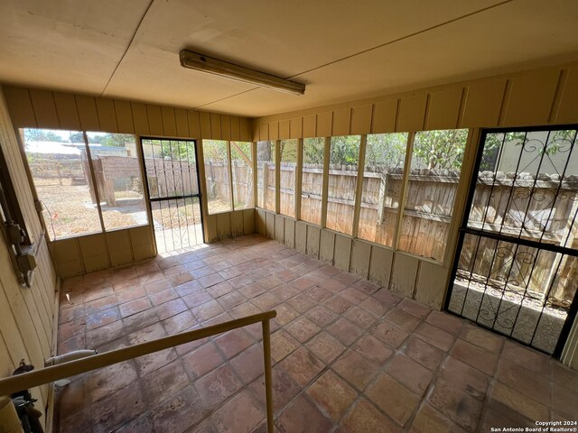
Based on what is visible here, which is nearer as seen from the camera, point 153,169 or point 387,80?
point 387,80

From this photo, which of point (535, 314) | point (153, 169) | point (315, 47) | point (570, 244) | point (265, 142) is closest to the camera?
point (315, 47)

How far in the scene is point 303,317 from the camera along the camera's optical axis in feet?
8.53

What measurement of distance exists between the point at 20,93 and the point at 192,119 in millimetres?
2036

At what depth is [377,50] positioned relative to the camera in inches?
64.8

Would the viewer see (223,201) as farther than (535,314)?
Yes

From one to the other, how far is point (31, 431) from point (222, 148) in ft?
14.3

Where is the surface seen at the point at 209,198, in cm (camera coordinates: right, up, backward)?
(-161, 36, -473)

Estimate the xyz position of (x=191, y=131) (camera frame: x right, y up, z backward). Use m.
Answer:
(-1.74, 1.53, -4.15)

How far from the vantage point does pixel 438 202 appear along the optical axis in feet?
8.92

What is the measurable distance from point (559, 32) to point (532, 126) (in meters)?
0.93

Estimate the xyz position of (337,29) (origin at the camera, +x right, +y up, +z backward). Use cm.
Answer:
(29, 112, -139)

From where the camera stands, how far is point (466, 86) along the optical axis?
2.27 m

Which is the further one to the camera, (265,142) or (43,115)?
(265,142)

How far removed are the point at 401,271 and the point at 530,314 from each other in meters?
1.34

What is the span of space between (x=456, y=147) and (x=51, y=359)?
13.9 feet

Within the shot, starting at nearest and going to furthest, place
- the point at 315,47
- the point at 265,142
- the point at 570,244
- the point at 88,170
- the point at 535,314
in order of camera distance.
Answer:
the point at 315,47 → the point at 570,244 → the point at 535,314 → the point at 88,170 → the point at 265,142

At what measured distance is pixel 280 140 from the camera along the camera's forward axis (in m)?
4.43

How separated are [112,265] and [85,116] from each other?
7.25 ft

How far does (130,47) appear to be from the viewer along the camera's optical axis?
1.67 metres

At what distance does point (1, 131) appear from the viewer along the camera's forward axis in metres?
2.12

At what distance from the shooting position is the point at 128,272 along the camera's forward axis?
353cm

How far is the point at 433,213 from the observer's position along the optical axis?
2.77m
